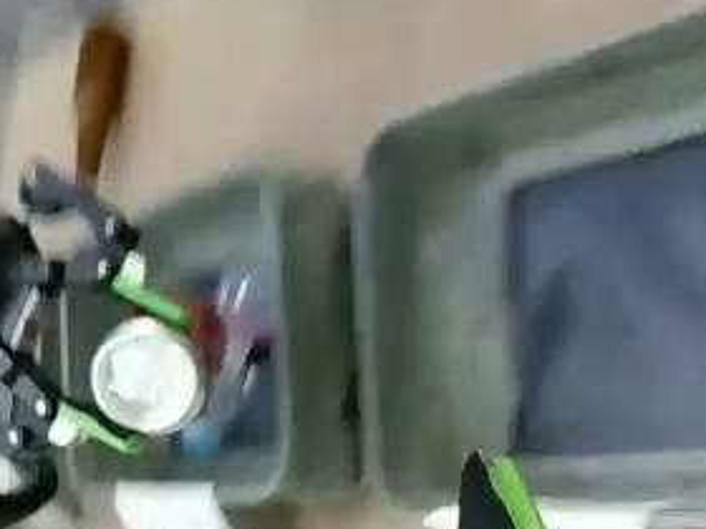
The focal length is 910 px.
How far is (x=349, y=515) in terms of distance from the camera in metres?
0.636

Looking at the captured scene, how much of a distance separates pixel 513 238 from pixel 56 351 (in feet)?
1.411

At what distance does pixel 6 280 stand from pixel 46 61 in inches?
34.21

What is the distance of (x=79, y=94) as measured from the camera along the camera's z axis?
98.5cm

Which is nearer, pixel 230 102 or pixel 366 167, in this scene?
pixel 366 167

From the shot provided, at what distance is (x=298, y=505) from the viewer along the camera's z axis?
2.208ft

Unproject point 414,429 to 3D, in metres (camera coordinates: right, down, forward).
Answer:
(0.038, 0.097, 0.542)

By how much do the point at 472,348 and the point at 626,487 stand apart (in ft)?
0.433

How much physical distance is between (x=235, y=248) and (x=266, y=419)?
146 mm

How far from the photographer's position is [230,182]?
644 mm

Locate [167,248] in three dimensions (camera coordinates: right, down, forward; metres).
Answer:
(-0.162, -0.015, 0.794)

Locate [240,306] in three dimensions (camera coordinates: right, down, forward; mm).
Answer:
(-93, 35, 760)

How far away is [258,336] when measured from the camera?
72.7 centimetres

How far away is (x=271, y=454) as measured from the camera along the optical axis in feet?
2.282

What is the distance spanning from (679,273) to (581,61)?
0.433ft

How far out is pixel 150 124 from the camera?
942mm

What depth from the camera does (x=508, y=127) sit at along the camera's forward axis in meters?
0.527

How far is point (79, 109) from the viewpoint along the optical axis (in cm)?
98.3

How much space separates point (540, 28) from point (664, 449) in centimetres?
28.1

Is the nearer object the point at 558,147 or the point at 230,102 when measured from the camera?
the point at 558,147
